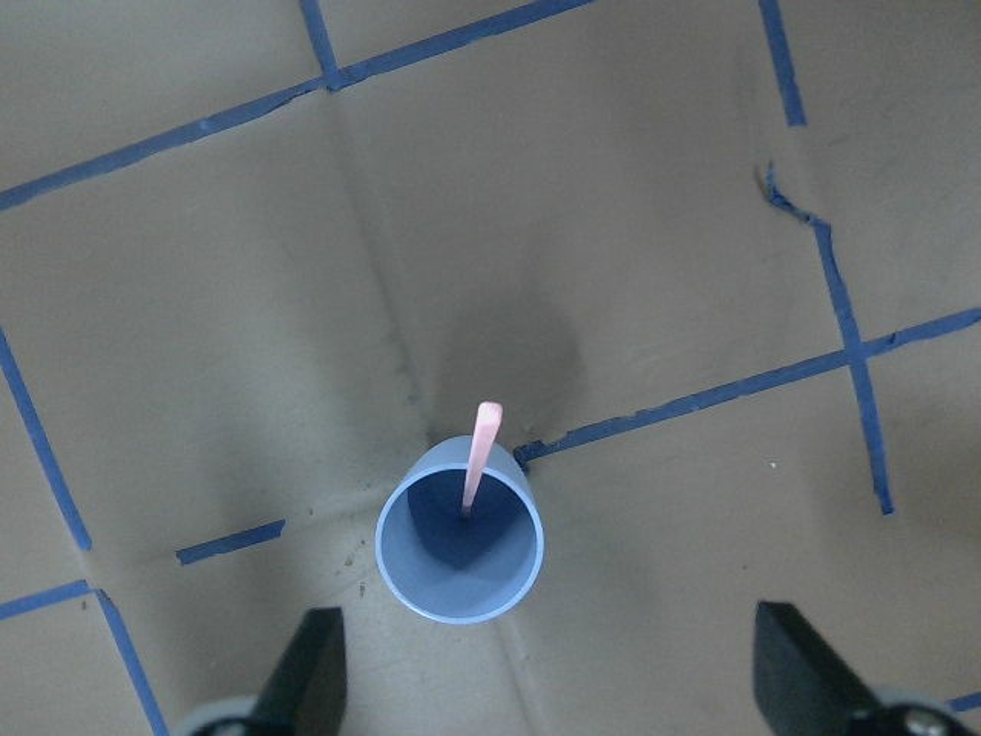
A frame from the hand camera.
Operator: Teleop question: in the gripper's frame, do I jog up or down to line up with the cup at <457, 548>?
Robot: down
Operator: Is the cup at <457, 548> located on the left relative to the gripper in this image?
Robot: Yes
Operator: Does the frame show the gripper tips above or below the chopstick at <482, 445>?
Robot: Below
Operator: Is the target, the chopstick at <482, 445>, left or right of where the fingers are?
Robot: left
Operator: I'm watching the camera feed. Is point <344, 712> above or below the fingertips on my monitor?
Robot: Below
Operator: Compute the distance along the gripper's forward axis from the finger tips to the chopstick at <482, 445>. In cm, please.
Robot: 17
